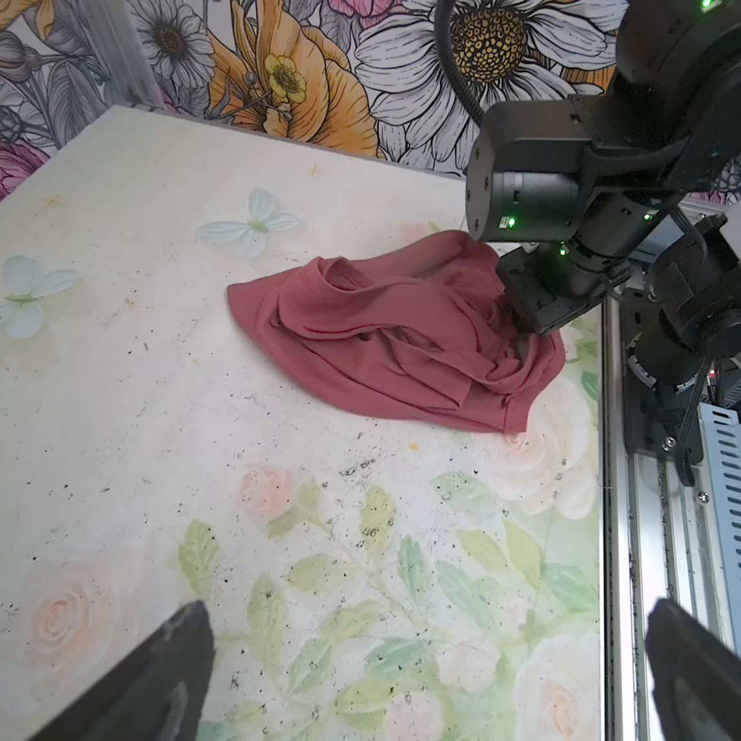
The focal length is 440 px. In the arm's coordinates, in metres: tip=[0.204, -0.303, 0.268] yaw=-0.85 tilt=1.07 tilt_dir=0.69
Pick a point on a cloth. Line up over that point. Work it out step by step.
Cloth: at (392, 333)
Going straight down, the gripper lands at: (408, 685)
Offset right in the picture ≈ -0.021 m
Offset up in the picture ≈ 0.261 m
Picture right, in the arm's axes = (cos(yaw), sin(yaw)) = (cos(-0.85), sin(-0.85)) = (0.660, -0.751)
Picture up, in the arm's axes = (-sin(yaw), cos(yaw)) = (0.751, 0.660)
Move = offset right * picture right + offset up * picture up = -0.021 * (0.660, -0.751) + 0.261 * (0.751, 0.660) = (0.182, 0.188) m
New position = tip + move = (0.204, -0.303) + (0.182, 0.188) = (0.386, -0.115) m
Length of the move = sqrt(0.182^2 + 0.188^2) = 0.262 m
Lined up already (within 0.02 m)? 0.262 >= 0.02, so no
